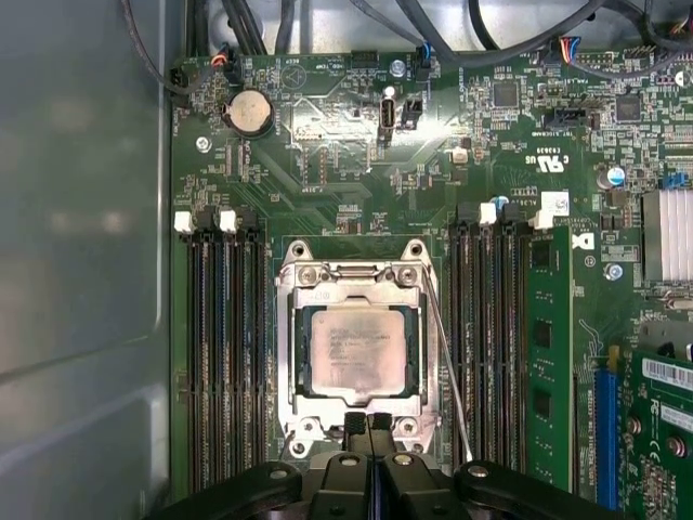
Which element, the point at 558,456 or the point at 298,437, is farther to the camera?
the point at 298,437

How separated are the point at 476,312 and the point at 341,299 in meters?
0.063

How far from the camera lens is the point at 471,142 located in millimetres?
204

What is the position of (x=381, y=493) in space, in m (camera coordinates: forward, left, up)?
(0.117, -0.010, -0.062)

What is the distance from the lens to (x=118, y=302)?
167mm

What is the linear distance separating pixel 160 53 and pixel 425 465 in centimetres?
20.7

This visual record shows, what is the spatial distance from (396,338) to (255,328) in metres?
0.066

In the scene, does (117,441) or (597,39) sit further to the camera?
(597,39)

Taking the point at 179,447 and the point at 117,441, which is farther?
the point at 179,447

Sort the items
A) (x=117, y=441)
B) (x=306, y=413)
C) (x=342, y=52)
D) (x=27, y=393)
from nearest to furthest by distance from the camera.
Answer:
(x=27, y=393), (x=117, y=441), (x=306, y=413), (x=342, y=52)

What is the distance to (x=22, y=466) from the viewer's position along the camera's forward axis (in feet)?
0.393

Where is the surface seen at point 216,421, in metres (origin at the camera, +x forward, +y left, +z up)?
(0.203, 0.061, -0.074)

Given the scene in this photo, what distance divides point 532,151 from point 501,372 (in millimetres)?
105

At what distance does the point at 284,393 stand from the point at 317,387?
0.058ft

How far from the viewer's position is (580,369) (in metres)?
0.200

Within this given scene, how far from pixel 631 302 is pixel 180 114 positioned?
234 mm

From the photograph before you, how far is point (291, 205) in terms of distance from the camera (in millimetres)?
206

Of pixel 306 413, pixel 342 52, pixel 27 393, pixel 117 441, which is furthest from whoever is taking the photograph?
pixel 342 52

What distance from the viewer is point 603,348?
20.0 centimetres

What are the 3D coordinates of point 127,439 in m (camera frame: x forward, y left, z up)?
(0.176, 0.090, -0.072)

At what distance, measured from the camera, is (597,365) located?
7.86 inches

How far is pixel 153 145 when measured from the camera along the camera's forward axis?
0.196 meters

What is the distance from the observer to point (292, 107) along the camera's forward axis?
0.207 m
